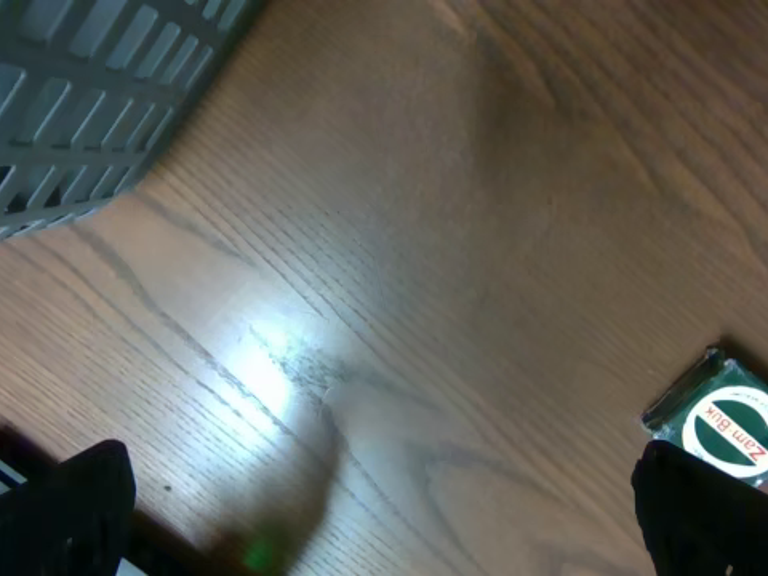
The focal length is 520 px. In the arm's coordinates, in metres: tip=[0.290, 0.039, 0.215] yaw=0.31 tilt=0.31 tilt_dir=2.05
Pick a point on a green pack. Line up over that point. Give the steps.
Green pack: at (720, 415)
Where the gripper would land: (396, 289)
Gap right in the image ≈ 0.184 m
Gap up in the image ≈ -0.063 m
Image right, in the arm's axes = (cos(yaw), sin(yaw)) = (cos(0.31), sin(0.31)) = (0.952, 0.305)
Image up, in the arm's axes = (-sin(yaw), cos(yaw)) = (-0.305, 0.952)
Move = gap right · image right + gap up · image up = 0.184 · (0.952, 0.305) + (-0.063) · (-0.305, 0.952) = (0.194, -0.004) m
Goal = tip + move = (0.290, 0.039) + (0.194, -0.004) = (0.484, 0.035) m
Distance to move = √(0.194² + (-0.004)²) = 0.194 m
Lined up before the move (within 0.02 m)? 0.194 ≥ 0.02, so no
